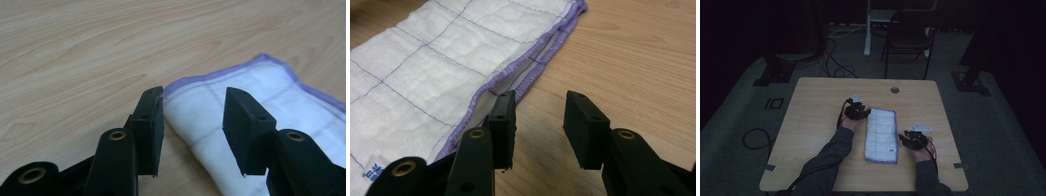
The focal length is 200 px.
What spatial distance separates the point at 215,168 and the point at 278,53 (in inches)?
6.54

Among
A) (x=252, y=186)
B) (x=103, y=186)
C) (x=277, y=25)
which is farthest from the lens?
(x=277, y=25)

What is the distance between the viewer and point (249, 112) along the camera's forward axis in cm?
7.7

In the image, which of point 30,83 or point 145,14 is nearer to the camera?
point 30,83

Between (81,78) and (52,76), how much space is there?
0.024 metres

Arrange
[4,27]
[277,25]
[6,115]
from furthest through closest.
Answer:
1. [277,25]
2. [4,27]
3. [6,115]

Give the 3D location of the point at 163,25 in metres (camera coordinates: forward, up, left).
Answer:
(0.223, 0.082, 0.011)

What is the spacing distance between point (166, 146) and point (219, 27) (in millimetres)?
163

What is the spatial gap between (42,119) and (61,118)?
0.013 m

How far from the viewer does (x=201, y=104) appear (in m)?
0.149

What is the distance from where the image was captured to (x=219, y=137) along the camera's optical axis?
0.133m

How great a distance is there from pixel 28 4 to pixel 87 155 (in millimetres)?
189

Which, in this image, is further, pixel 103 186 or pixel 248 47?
pixel 248 47

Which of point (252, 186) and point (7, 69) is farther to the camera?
point (7, 69)

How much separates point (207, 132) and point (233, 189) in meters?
0.039

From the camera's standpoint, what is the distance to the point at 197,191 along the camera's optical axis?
0.132m

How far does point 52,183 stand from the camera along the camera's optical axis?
0.056m

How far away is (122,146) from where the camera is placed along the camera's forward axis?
6.6cm

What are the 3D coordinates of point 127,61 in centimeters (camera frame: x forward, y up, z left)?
(18.7, 3.5, 4.3)

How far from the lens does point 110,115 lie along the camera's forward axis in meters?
0.154

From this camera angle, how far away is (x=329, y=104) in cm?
17.4

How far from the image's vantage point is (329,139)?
0.520 feet

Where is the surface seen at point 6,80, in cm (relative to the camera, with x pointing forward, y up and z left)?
(15.9, 1.4, 13.4)
